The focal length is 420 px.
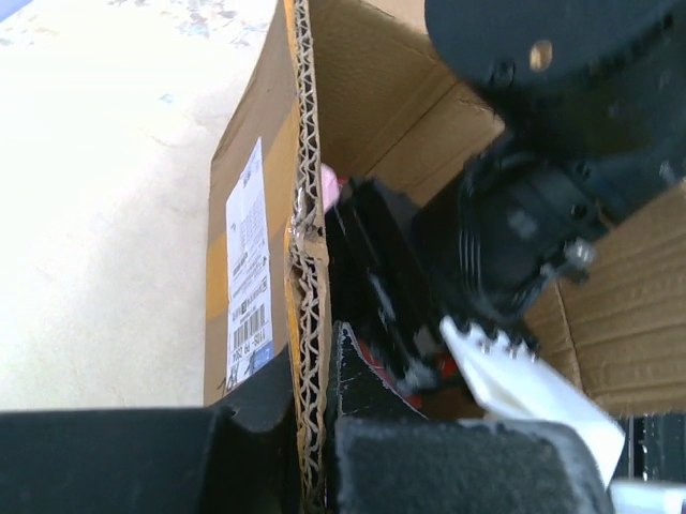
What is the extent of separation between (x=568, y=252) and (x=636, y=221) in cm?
8.2

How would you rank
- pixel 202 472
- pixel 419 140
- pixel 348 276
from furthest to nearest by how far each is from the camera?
pixel 419 140
pixel 348 276
pixel 202 472

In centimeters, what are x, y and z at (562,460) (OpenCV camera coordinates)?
(1.6, 1.5, 3.1)

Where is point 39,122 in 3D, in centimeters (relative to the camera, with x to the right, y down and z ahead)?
(-28.7, -12.7, 38.1)

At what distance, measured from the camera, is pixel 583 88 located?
0.104m

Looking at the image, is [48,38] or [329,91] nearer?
[329,91]

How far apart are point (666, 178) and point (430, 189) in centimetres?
20.0

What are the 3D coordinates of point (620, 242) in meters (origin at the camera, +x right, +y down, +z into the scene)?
(0.138, -0.009, 0.211)

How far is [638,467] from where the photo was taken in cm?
38.3

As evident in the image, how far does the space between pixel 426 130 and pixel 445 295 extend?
0.691 ft

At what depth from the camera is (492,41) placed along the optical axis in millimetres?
119

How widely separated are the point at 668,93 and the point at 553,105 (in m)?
0.027

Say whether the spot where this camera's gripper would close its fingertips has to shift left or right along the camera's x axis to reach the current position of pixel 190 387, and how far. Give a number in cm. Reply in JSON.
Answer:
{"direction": "left", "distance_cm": 11.4}

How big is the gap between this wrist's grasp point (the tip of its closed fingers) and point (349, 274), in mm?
50

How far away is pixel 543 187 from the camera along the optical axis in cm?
14.4

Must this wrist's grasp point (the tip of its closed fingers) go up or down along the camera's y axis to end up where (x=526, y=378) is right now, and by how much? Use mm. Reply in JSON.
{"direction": "down", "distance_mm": 19}

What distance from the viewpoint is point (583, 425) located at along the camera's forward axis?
137 millimetres

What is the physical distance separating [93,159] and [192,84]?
0.436ft

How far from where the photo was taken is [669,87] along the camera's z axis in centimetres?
10.3

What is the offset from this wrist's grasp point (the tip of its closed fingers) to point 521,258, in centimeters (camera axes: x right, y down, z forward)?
(7.2, -2.5, 0.7)

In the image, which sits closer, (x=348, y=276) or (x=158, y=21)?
(x=348, y=276)

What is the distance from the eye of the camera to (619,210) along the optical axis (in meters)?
0.141

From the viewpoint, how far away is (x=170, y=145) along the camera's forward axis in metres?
0.405

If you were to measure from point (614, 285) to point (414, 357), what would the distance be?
0.415 feet

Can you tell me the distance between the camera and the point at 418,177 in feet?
1.109

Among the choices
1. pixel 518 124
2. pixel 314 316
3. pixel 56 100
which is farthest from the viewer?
pixel 56 100

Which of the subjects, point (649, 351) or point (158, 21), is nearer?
point (649, 351)
